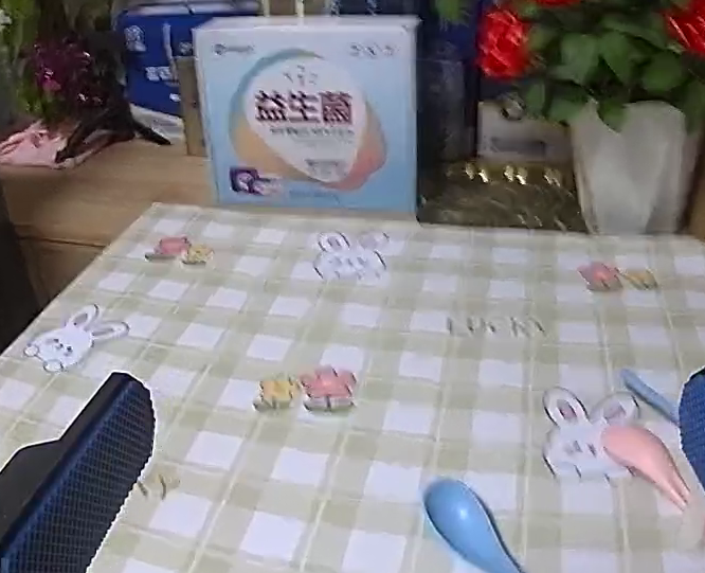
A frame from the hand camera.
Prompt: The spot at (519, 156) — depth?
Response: Roughly 36.7 inches.

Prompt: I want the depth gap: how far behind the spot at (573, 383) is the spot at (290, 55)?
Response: Estimated 9.2 inches.

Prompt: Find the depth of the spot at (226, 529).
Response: 15.9 inches or so.

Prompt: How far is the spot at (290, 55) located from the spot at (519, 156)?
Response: Around 15.2 inches, point to point.

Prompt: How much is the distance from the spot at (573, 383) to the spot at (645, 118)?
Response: Just about 11.4 inches.

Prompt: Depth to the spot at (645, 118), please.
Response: I'd say 23.4 inches.

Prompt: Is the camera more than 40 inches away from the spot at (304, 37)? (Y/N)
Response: N

